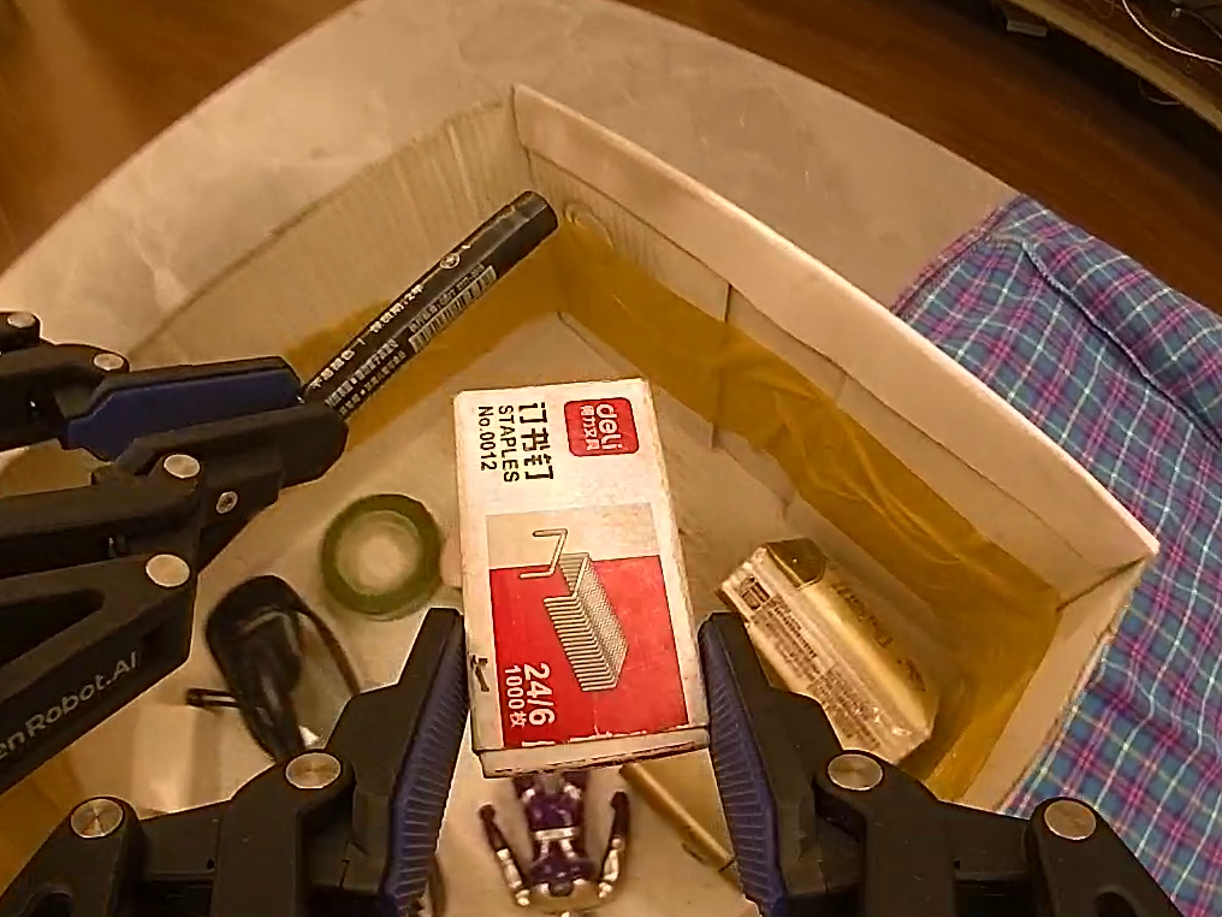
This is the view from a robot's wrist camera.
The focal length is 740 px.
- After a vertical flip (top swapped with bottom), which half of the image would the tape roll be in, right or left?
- Left
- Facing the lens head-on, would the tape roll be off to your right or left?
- Right
